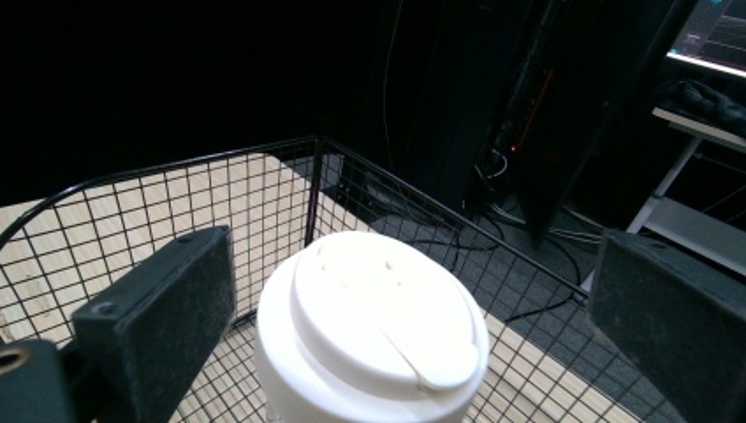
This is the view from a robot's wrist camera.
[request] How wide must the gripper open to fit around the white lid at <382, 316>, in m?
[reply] Roughly 0.06 m.
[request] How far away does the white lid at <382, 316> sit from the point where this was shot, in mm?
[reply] Estimated at 129 mm.
